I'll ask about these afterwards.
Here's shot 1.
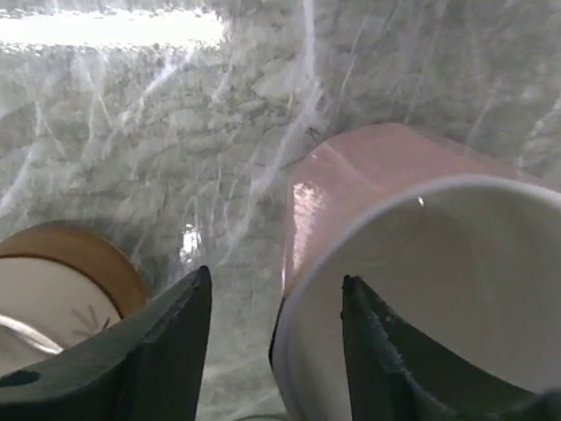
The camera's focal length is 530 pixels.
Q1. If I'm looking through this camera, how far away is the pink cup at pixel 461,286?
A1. Approx. 18.0 cm

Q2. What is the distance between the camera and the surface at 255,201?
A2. Approx. 22.1 cm

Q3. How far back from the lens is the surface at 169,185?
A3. Approx. 21.7 cm

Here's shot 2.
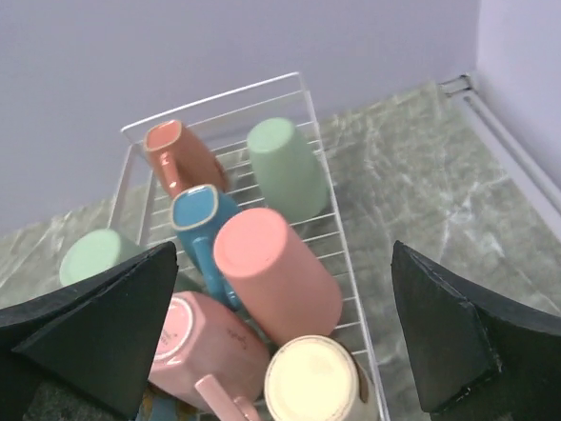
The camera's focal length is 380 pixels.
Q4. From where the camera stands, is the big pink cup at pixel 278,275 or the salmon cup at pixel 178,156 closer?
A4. The big pink cup

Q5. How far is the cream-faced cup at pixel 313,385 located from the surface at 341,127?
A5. Approx. 42.0 cm

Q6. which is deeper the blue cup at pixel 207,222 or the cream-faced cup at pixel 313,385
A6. The blue cup

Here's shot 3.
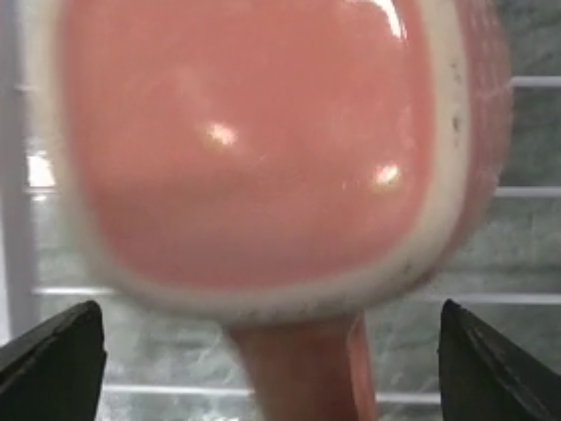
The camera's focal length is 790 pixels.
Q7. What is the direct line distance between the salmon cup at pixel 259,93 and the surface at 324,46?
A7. Approx. 0.9 cm

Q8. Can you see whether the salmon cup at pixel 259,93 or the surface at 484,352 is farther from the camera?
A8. The surface at 484,352

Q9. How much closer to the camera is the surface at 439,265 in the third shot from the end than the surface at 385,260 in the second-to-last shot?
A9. 23.3 cm

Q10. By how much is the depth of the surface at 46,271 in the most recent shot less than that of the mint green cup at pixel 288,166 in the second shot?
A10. 10.8 cm

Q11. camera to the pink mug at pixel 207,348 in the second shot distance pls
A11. Approx. 27.1 cm

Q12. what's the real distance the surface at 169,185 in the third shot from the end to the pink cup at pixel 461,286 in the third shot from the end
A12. Approx. 12.0 cm

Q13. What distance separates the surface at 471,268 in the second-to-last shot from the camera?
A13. Approx. 38.7 cm

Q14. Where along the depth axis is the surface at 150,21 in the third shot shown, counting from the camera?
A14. Approx. 8.7 cm

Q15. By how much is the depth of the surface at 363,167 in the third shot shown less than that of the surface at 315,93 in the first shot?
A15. 12.2 cm

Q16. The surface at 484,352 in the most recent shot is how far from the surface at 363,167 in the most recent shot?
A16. Approx. 4.6 cm

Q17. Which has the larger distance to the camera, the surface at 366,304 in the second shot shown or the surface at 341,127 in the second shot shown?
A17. The surface at 341,127 in the second shot shown

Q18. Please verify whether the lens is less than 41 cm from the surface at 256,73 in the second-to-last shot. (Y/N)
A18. N

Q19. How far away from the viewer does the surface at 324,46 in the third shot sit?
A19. Approx. 8.5 cm

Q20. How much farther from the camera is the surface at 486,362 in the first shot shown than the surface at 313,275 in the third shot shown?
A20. 6.9 cm

